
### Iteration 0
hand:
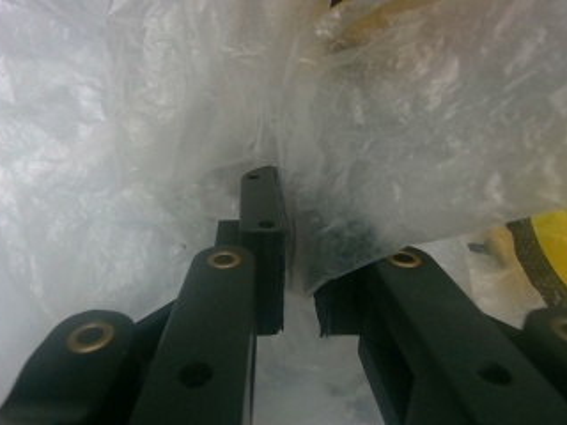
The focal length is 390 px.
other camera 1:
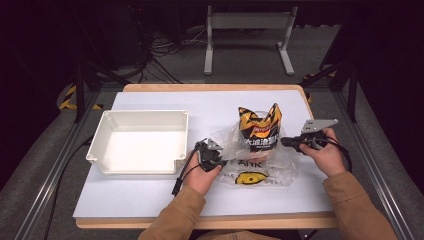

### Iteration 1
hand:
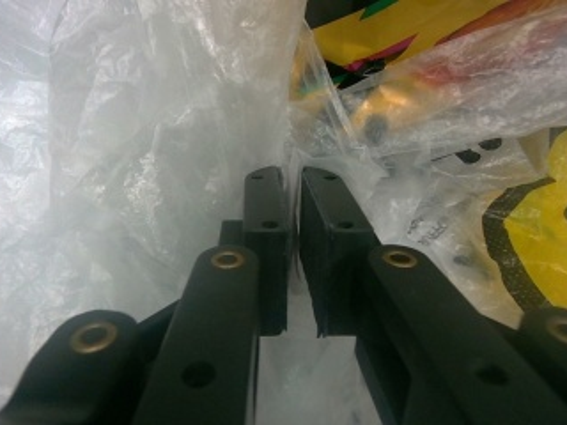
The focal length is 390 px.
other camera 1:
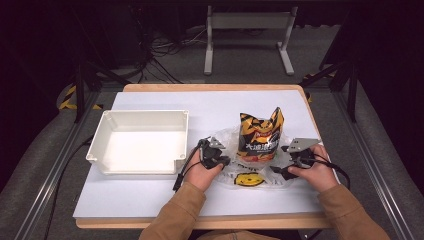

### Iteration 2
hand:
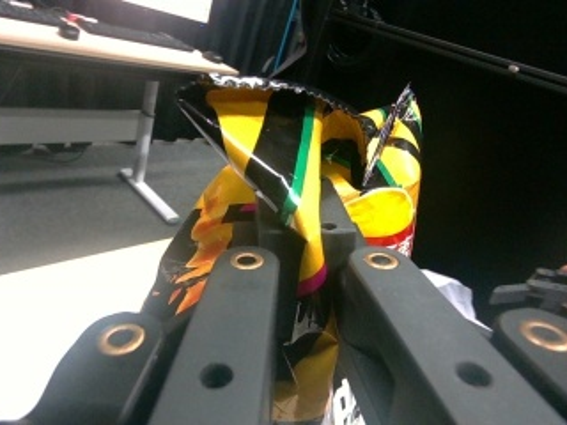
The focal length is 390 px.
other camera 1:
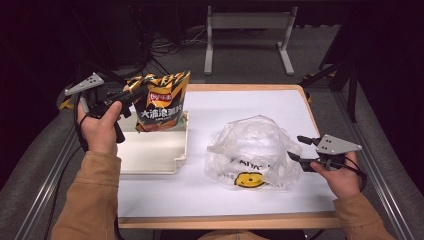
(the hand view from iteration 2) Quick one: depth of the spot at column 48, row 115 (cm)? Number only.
151.8

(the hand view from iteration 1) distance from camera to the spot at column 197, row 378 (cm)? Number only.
5.6

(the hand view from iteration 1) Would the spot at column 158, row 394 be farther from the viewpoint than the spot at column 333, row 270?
no

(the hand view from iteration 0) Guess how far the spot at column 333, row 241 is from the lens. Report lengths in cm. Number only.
8.5

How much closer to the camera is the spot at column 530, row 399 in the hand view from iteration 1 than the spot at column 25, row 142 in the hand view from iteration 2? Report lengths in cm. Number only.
146.5

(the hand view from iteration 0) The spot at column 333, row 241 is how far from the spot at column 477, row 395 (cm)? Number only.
4.3

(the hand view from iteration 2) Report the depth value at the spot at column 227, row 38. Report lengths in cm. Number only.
242.6

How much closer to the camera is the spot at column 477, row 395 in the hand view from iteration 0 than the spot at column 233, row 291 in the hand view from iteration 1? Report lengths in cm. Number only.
2.4

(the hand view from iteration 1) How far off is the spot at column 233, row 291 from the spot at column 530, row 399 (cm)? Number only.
4.6

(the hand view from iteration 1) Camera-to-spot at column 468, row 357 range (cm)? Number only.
5.6

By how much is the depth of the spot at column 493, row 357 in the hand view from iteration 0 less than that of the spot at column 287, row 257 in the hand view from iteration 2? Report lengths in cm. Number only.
3.5

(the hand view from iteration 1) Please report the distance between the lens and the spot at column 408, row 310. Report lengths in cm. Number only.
6.5

